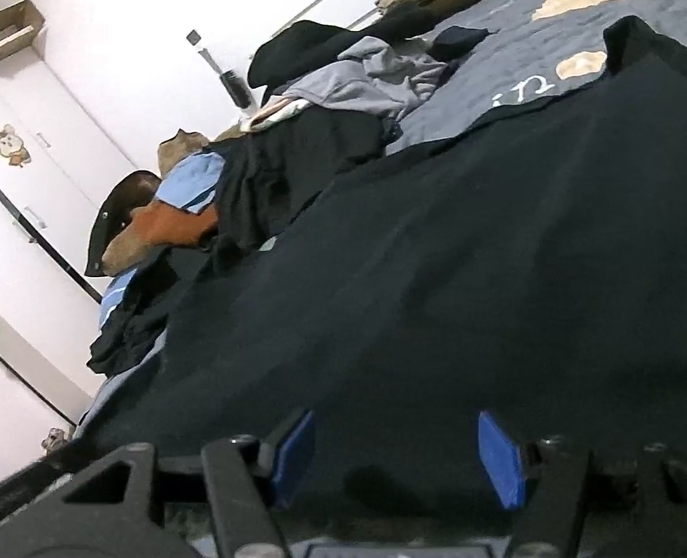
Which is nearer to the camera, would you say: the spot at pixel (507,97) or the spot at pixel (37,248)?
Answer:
the spot at pixel (507,97)
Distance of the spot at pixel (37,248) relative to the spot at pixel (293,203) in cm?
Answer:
184.5 cm
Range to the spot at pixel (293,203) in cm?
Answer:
57.7 cm
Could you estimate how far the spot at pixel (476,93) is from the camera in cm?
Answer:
52.7 cm
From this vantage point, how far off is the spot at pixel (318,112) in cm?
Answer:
66.3 cm
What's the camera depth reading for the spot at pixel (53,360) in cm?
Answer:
175.5 cm
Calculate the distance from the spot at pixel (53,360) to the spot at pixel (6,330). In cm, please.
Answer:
26.7 cm
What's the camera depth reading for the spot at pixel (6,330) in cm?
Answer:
167.3 cm
